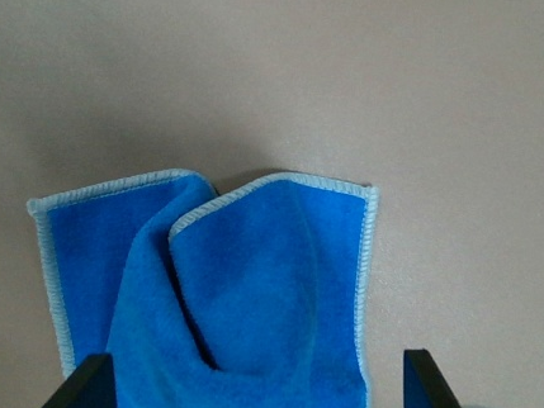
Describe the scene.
A blue cloth with a light blue stitched edge lies folded and rumpled on a plain grey-beige surface. Two dark gripper fingertips show at the bottom of the view. The rest of the surface is empty.
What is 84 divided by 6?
It's 14
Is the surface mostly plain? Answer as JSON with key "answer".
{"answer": "yes"}
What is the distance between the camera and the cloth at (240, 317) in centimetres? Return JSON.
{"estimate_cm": 21.1}
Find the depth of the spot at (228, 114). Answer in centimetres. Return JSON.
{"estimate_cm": 23.4}
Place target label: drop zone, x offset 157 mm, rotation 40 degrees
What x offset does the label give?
157 mm
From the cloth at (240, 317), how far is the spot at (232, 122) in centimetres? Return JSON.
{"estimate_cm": 9.0}
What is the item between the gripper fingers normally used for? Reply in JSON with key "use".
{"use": "wiping and cleaning surfaces"}
